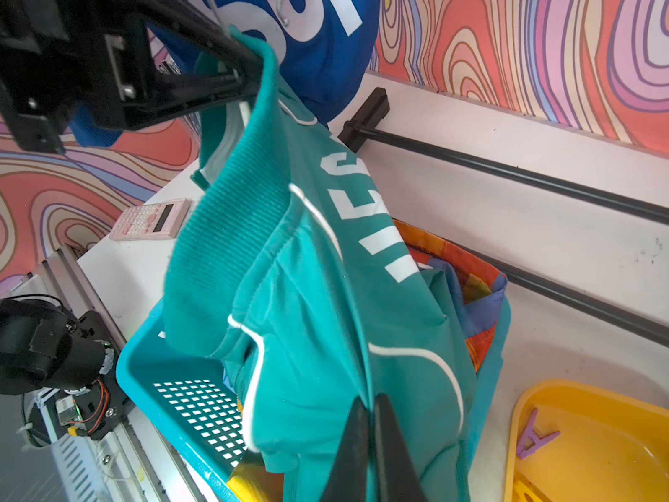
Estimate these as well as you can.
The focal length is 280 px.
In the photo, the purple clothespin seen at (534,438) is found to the right of the gripper.
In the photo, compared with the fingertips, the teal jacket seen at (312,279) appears higher.
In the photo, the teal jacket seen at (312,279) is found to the left of the gripper.
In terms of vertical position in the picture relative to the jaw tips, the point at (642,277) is further up.
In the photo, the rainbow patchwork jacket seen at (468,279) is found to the right of the gripper.
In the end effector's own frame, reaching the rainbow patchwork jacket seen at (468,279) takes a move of 9.3 cm right, 5.6 cm down and 17.0 cm forward.
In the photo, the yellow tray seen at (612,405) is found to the right of the gripper.
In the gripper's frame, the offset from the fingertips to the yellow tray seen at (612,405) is 22.4 cm right, 14.8 cm down and 11.4 cm forward.
